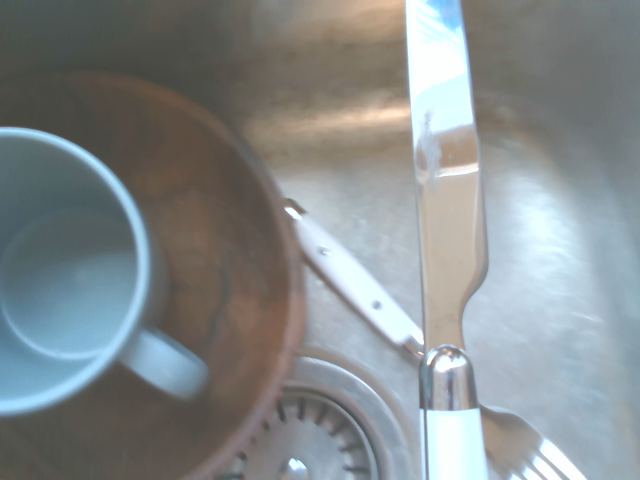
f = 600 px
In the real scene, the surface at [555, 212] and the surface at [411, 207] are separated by 6.4 centimetres, point to point.
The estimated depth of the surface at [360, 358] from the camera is 26.4 centimetres.
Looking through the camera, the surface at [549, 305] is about 26.9 centimetres away.
